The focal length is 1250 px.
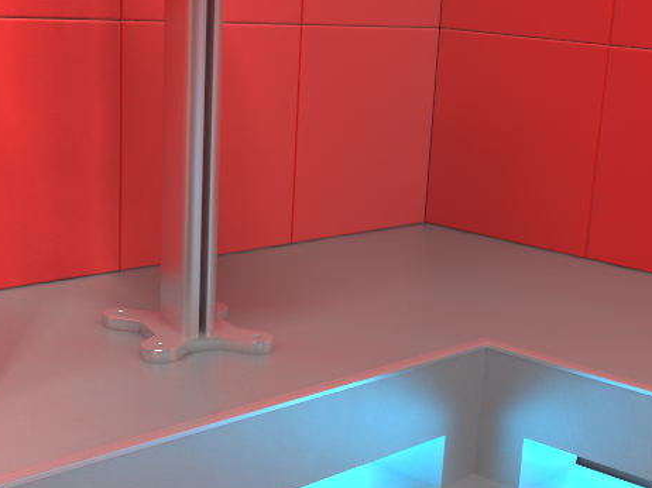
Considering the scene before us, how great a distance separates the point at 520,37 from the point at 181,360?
1.42 meters

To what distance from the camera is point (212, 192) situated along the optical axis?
6.74 ft

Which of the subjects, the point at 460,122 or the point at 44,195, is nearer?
the point at 44,195

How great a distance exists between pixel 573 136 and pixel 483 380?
3.10 ft

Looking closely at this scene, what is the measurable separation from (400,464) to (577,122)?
109cm

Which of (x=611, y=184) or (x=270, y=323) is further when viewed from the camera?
(x=611, y=184)

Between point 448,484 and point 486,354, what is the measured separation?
244 mm

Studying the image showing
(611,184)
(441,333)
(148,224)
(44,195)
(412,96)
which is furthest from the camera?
(412,96)

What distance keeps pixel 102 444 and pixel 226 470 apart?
213 mm

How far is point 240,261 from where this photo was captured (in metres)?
2.76

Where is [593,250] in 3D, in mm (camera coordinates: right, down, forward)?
(639, 15, 2973)

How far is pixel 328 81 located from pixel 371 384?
113cm

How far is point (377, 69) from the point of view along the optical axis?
3.07 metres

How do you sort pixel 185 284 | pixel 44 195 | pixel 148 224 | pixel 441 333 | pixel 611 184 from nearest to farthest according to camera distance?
pixel 185 284 → pixel 441 333 → pixel 44 195 → pixel 148 224 → pixel 611 184

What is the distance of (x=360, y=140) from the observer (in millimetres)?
3077

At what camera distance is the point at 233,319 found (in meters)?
2.29

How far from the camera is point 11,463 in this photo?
1580 mm

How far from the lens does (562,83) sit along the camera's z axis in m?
2.99

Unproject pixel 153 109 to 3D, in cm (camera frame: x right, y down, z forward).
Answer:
(-35, -27, 260)

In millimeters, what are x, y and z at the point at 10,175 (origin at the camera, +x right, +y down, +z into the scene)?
(-584, -124, 2377)

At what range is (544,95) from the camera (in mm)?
3024

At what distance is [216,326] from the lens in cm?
216

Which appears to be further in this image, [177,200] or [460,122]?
[460,122]
